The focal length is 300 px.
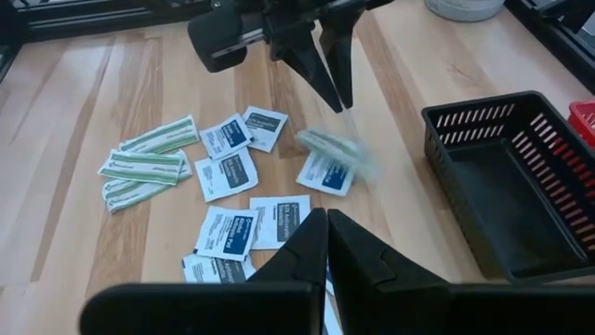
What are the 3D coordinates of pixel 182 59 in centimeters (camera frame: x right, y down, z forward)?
(-15.9, -15.0, 41.6)

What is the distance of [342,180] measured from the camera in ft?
0.972

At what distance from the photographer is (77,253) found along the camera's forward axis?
0.271m

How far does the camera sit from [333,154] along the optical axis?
12.37 inches

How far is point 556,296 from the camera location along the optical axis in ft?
0.115

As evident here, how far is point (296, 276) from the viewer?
0.060m

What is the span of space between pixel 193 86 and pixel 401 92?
0.257m

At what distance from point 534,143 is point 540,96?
0.140ft

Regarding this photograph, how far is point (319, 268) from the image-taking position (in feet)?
0.210

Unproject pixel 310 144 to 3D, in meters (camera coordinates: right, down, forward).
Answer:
(0.013, -0.025, 0.323)

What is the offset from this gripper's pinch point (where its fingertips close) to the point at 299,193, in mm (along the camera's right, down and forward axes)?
(-9, 6, 182)

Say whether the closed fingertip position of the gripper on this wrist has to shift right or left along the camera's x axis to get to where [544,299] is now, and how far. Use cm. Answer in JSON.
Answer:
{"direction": "right", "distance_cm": 1.8}

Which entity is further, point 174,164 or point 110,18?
point 110,18

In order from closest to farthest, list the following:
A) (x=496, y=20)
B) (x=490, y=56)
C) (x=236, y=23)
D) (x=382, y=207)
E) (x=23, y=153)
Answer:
(x=236, y=23)
(x=382, y=207)
(x=23, y=153)
(x=490, y=56)
(x=496, y=20)

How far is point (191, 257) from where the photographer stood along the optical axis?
261mm

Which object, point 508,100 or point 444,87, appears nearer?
point 508,100

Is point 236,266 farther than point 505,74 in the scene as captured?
No

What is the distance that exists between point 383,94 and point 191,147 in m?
0.229

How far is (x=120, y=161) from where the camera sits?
0.320 metres

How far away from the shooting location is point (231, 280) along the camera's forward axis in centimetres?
24.9

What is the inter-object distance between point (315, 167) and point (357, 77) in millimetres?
143

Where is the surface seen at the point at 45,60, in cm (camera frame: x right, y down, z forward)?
(-36.7, -15.7, 43.4)

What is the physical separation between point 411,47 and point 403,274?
1.335 feet

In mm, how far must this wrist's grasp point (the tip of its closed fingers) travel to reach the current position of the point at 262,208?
181

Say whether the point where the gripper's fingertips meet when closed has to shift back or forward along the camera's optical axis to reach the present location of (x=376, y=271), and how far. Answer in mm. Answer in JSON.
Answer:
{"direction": "back", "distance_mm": 47}

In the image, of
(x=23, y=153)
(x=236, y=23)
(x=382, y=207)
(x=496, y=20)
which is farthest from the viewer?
(x=496, y=20)

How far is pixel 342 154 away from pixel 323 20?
0.129 meters
